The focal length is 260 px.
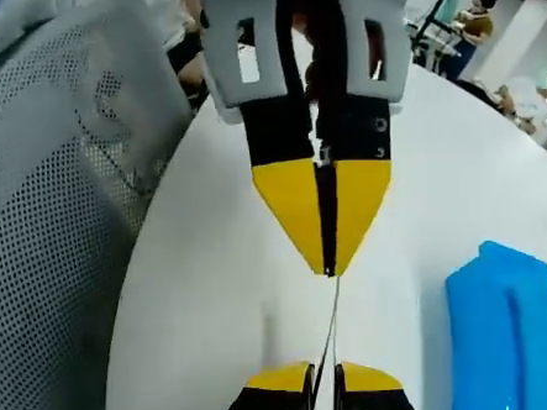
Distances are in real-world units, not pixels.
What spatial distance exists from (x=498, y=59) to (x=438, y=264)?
3.941m

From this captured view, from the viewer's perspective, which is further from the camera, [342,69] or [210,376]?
[210,376]

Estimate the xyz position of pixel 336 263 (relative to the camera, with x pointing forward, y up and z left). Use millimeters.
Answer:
(99, -23, -25)

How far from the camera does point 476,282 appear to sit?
5.25 inches

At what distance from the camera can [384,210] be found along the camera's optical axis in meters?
0.200

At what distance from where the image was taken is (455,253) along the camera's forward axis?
18.7 cm

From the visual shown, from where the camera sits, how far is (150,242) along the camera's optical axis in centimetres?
15.4

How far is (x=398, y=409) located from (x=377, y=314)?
0.330ft

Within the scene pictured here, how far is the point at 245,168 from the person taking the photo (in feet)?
0.659

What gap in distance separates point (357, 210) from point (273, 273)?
8.1cm

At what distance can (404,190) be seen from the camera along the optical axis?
0.719ft

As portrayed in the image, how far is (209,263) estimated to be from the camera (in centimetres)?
15.3

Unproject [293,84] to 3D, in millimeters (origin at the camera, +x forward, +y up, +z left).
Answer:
(85, 42, -5)

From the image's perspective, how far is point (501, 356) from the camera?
126 mm

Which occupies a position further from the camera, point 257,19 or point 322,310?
point 322,310

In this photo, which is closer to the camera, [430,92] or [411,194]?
[411,194]

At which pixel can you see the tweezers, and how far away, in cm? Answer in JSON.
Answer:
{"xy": [331, 316], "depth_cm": 14.4}

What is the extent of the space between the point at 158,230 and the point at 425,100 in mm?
433
